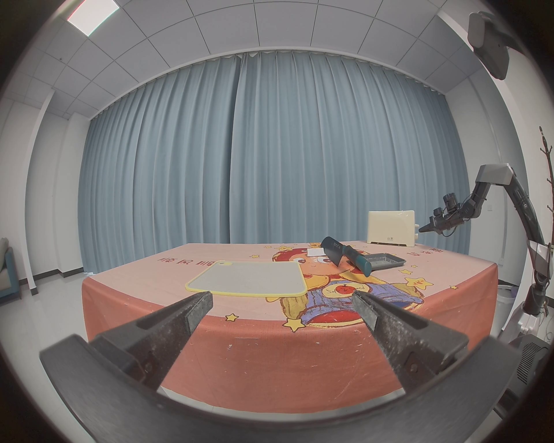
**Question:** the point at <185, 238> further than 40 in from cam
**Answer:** yes

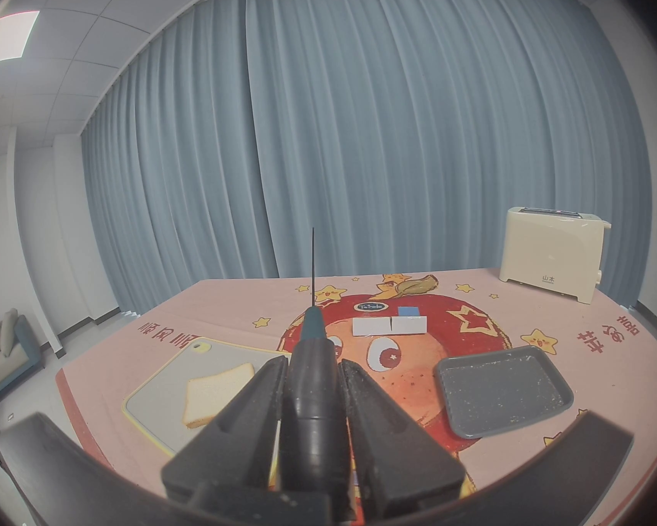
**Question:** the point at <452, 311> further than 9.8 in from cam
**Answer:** yes

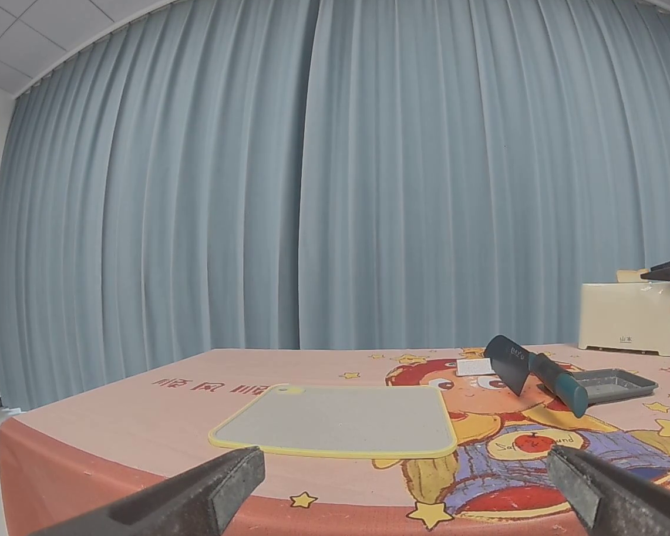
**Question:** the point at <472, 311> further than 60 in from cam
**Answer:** no

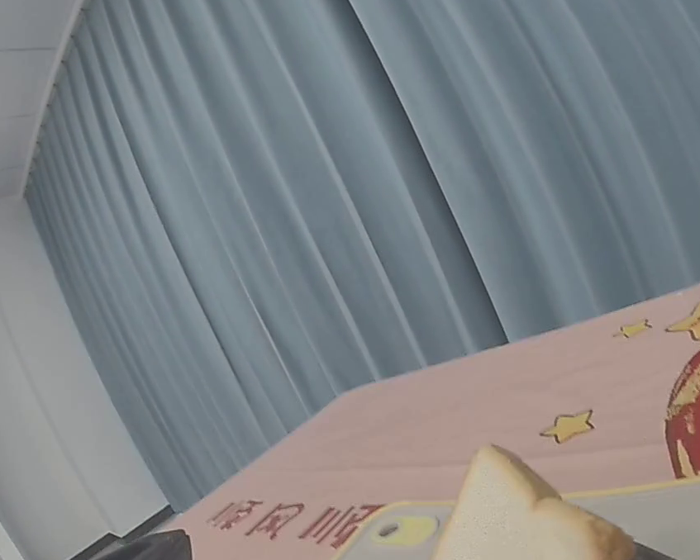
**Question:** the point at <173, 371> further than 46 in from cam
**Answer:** yes

